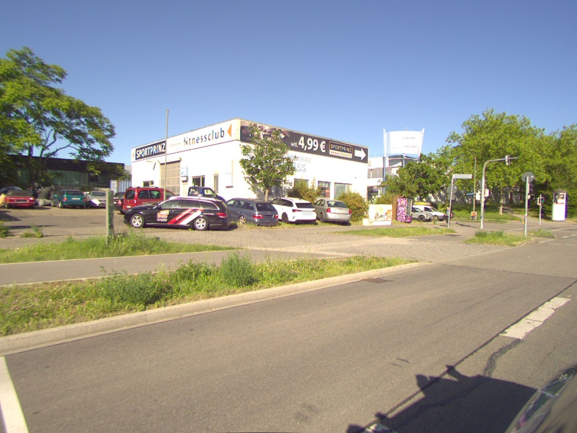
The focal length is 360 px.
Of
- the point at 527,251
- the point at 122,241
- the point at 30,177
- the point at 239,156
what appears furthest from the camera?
the point at 30,177

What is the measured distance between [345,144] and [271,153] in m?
10.9

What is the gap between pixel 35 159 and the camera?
39.0 meters

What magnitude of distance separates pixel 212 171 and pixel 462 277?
63.5 ft

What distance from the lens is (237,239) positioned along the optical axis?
1307 centimetres

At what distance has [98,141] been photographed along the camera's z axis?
40.8m

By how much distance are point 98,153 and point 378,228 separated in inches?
1304

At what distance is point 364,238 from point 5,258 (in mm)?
12300

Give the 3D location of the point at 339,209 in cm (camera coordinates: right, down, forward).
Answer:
(306, -41, 2205)

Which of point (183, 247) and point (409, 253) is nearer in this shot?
point (183, 247)

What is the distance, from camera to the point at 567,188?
49461 millimetres

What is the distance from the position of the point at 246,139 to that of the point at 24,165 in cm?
2539

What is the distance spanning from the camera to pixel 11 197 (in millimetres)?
22171

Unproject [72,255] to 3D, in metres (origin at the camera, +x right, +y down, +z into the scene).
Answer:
(-5.20, 0.90, 8.26)

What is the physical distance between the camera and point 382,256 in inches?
424

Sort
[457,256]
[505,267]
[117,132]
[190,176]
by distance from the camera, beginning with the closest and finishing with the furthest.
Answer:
[505,267]
[457,256]
[190,176]
[117,132]

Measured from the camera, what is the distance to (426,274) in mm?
8791

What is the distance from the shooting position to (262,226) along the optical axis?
707 inches

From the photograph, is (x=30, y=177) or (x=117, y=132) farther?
(x=117, y=132)

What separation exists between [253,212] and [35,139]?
84.7 feet

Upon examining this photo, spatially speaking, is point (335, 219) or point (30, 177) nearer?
point (335, 219)

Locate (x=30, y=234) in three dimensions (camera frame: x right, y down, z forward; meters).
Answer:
(-8.36, 0.55, 11.00)

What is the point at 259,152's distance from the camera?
72.5ft
